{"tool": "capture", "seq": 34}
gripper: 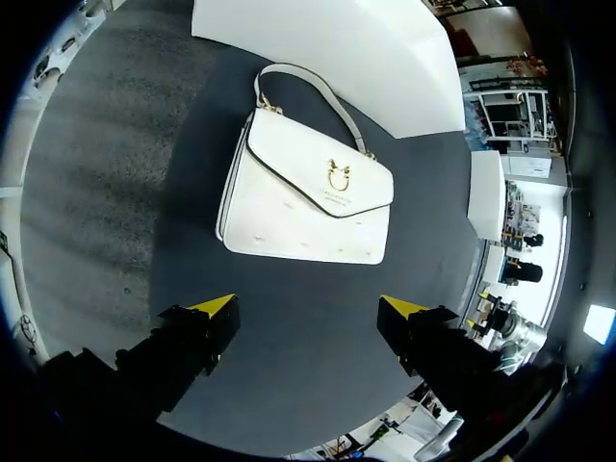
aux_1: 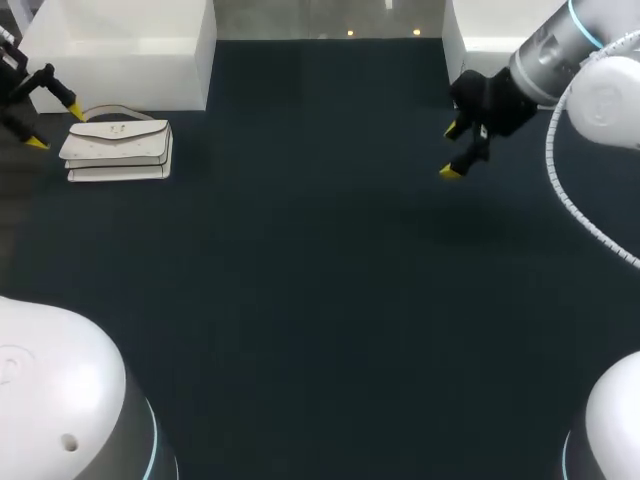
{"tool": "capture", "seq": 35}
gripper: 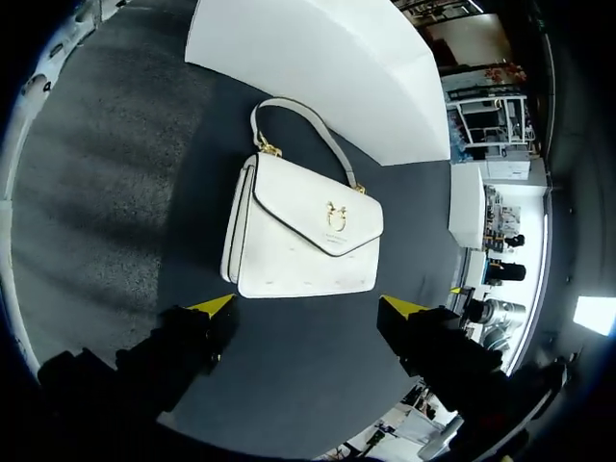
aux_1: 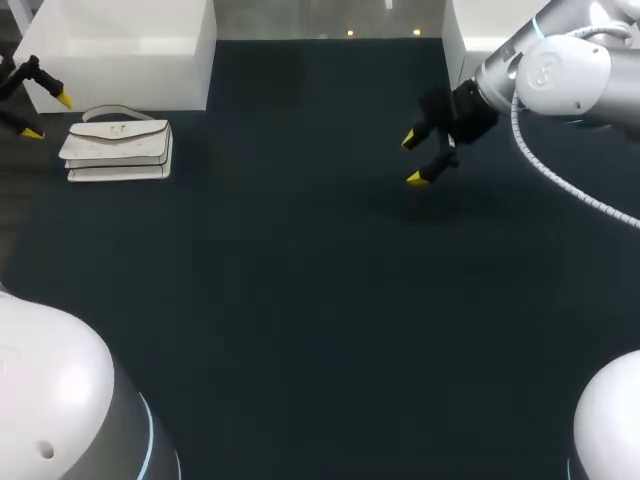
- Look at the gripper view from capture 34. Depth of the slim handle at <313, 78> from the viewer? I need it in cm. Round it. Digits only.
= 22
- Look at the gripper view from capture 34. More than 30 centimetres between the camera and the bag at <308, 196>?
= no
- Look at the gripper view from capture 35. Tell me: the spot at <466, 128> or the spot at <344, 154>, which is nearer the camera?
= spot at <344, 154>
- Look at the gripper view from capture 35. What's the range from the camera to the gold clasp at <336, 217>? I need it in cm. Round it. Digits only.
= 22
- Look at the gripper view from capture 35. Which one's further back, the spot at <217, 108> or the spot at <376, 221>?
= spot at <376, 221>
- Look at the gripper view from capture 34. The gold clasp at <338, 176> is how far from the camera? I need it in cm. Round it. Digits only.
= 20
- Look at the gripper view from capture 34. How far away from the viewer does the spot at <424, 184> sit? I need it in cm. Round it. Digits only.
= 41
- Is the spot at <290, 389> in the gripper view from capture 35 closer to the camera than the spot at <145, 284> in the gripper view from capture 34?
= no
